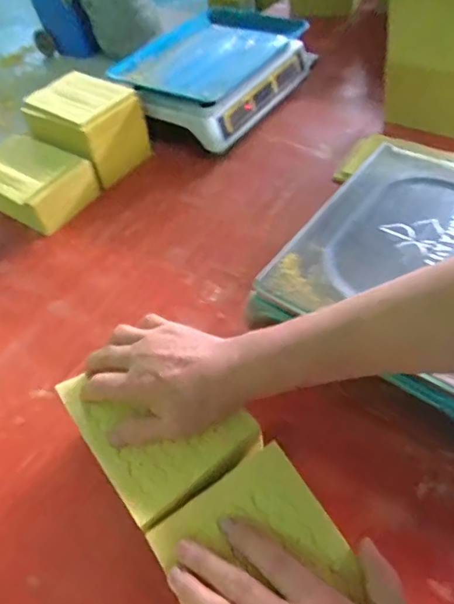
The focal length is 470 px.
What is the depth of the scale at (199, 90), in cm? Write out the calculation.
Edges: (106, 75), (317, 57)
Physical size ≈ 39.7 cm
Size in the image = √((317 − 106)² + (75 − 57)²) = 212 px
Distance from the camera = focal length × physical size ÷ size in the image = 470 × 39.7 ÷ 212 = 88.0 cm
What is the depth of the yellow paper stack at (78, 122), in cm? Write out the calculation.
Edges: (46, 85), (145, 159)
Physical size ≈ 21.1 cm
Size in the image = √((145 − 46)² + (159 − 85)²) = 124 px
Distance from the camera = focal length × physical size ÷ size in the image = 470 × 21.1 ÷ 124 = 80.0 cm
